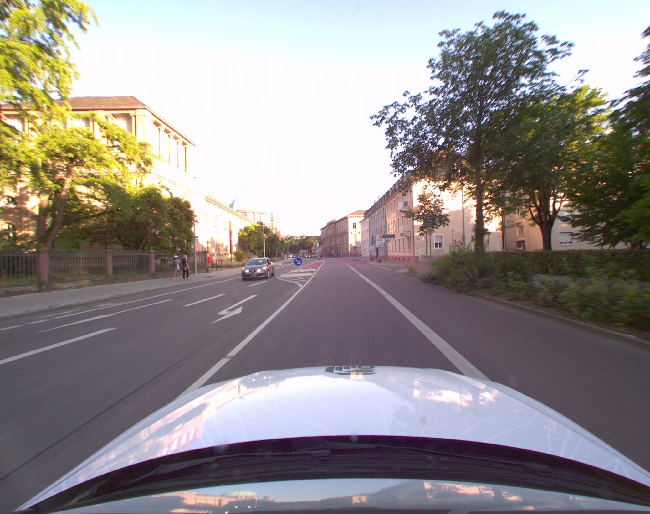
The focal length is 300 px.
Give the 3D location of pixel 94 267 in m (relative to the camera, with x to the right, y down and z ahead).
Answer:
(-21.23, 0.99, 29.89)

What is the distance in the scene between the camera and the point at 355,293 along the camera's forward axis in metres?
11.5

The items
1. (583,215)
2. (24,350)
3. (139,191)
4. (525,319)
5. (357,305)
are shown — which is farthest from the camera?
(139,191)

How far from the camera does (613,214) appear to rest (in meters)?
15.1

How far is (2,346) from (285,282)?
11.3 m

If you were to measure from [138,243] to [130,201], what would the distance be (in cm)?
1064

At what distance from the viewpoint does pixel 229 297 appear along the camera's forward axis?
1211 cm

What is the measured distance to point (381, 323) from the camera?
6.56m

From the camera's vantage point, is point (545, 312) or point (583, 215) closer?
point (545, 312)

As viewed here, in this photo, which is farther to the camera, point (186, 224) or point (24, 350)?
point (186, 224)

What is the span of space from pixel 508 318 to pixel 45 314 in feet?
47.0

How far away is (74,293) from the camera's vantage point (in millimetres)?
15136

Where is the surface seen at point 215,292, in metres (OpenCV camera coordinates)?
(-4.98, 1.58, 14.42)

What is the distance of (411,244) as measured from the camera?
41.8 meters

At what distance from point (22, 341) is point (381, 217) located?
61.5 meters

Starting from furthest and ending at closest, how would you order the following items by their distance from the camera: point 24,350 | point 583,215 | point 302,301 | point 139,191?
point 139,191
point 583,215
point 302,301
point 24,350

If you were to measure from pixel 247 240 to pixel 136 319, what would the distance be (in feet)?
181

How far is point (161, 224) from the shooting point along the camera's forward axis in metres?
23.1

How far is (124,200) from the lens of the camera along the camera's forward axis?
61.2 ft

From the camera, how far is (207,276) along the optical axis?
25751mm

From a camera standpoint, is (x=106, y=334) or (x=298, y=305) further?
(x=298, y=305)

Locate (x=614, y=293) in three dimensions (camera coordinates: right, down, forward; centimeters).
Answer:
(604, 76, 592)

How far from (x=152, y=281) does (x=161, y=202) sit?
532cm
